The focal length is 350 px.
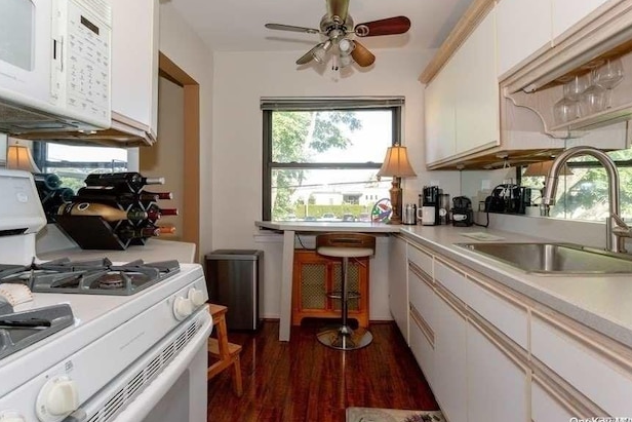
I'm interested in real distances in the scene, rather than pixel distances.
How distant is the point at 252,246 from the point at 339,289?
88 centimetres

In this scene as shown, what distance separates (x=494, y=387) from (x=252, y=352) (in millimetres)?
1801

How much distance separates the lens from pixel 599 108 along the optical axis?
4.46ft

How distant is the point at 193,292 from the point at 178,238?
2229 mm

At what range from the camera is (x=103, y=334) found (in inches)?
23.9

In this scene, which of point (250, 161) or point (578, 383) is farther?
point (250, 161)

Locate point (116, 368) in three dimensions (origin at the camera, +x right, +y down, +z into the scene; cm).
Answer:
(-35, 28, 62)

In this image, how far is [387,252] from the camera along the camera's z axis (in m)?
3.15

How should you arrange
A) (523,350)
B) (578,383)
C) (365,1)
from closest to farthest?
(578,383) < (523,350) < (365,1)

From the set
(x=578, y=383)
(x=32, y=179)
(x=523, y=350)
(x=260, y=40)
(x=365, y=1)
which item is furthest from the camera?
(x=260, y=40)

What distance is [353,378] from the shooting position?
7.03 ft

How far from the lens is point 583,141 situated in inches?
63.3

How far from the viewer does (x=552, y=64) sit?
130cm

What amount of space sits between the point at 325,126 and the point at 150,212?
6.71ft

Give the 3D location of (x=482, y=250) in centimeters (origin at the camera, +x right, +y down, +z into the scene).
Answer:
(76, 18, 160)

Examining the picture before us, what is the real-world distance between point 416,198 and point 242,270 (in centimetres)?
163

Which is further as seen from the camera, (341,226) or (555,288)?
(341,226)

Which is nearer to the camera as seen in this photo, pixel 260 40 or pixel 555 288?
pixel 555 288

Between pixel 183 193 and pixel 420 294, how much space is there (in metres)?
2.09

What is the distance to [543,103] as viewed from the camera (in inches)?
63.9

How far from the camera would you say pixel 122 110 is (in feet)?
4.08

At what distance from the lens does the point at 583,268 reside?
4.49 ft

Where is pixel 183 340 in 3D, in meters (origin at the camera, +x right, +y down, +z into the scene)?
(-0.34, 0.34, 0.91)
